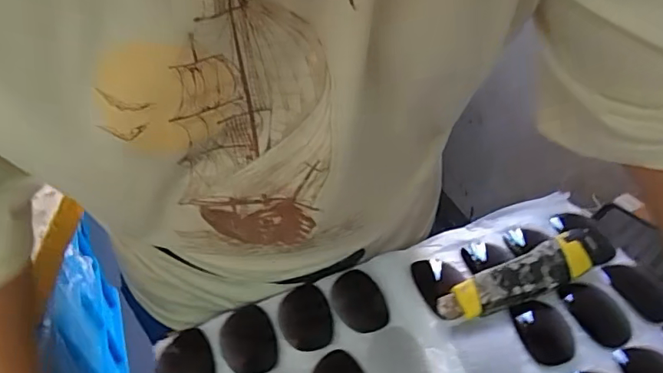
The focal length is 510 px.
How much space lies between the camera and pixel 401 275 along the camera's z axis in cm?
45.3

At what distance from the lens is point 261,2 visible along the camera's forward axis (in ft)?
0.794

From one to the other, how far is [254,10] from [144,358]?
84.6 centimetres

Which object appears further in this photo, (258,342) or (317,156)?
(258,342)

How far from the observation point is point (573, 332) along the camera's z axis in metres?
0.414

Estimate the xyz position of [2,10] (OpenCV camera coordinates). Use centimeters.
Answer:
(-14.4, -7.7, 22.4)

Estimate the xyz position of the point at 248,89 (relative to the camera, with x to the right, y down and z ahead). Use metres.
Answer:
(-0.046, -0.053, 0.279)

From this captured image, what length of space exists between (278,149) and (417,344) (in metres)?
0.205

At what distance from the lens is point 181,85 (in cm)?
25.7

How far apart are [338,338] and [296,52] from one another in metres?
0.241

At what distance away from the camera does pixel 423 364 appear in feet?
1.311

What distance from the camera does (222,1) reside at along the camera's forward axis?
0.232 m

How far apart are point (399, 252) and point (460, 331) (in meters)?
0.090

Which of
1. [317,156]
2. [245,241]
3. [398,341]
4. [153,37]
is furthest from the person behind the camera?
[398,341]

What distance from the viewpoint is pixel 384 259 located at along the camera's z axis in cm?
46.2

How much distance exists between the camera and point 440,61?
0.279 meters

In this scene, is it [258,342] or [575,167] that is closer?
[258,342]

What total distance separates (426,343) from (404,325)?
0.073 ft

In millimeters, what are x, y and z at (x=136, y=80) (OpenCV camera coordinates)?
(-97, -52, 253)

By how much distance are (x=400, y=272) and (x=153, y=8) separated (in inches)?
12.14

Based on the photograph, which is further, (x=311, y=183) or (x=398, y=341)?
(x=398, y=341)

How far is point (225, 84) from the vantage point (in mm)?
270

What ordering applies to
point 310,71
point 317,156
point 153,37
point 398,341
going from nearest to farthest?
point 153,37 < point 310,71 < point 317,156 < point 398,341
